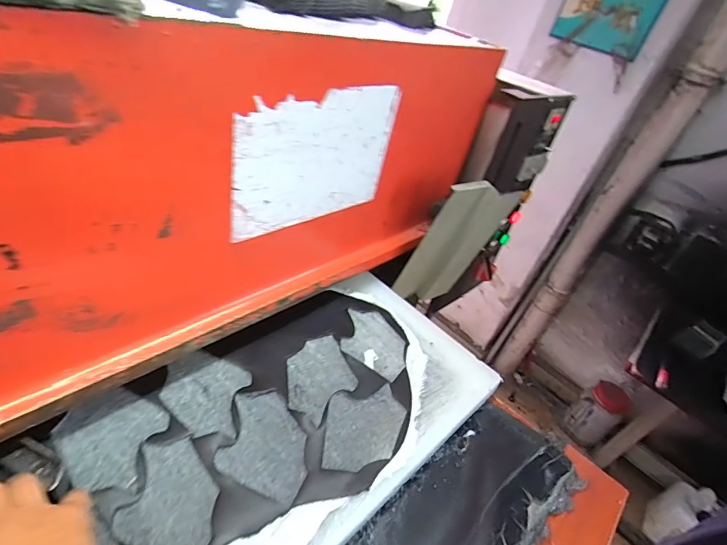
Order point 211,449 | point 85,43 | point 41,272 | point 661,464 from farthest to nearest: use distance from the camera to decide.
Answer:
point 661,464
point 211,449
point 41,272
point 85,43

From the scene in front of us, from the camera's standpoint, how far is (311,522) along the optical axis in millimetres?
426

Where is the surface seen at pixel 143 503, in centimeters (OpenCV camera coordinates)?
(-21.5, 22.6, 40.9)

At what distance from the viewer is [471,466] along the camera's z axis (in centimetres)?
55.3

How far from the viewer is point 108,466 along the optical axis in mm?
426

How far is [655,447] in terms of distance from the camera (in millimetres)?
1699

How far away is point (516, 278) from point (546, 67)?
0.83m

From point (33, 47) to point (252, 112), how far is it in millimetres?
173

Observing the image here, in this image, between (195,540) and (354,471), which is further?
(354,471)

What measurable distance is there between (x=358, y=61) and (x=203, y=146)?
20.2 cm

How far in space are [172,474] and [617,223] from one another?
163.8 cm

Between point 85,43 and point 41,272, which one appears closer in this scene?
point 85,43

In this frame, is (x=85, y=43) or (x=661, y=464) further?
(x=661, y=464)

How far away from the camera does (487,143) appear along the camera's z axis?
794mm

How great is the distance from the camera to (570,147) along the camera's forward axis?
1.38 metres

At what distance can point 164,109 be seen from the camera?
1.128 feet

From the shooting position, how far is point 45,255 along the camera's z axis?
343 mm

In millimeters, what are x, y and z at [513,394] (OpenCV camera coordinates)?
(733, 595, 2044)

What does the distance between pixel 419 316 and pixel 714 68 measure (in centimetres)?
107.4

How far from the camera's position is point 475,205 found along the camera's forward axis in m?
0.70

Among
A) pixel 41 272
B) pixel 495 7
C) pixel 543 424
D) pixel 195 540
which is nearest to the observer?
pixel 41 272

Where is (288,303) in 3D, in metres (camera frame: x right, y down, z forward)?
(-0.106, 0.044, 0.594)

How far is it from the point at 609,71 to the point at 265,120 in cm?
120.1
